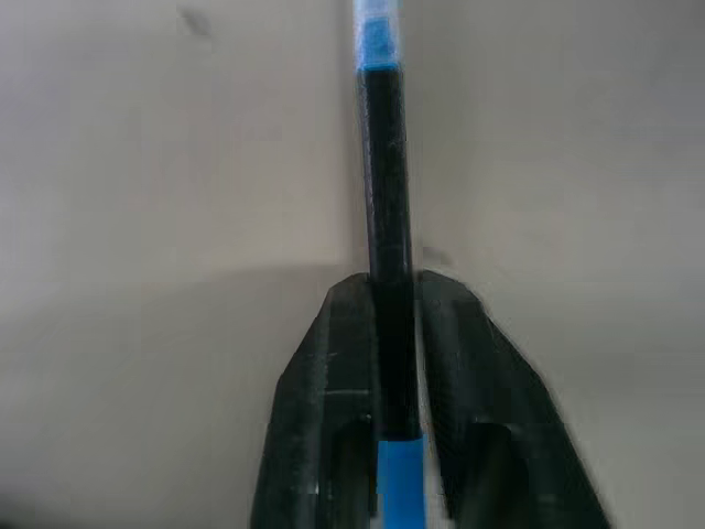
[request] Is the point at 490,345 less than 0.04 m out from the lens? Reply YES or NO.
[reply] NO.
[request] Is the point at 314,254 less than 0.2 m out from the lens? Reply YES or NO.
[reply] YES.
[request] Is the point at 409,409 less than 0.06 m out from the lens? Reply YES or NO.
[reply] NO.
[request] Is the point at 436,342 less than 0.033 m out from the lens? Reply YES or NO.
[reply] NO.
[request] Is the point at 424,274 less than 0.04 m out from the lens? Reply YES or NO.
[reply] NO.
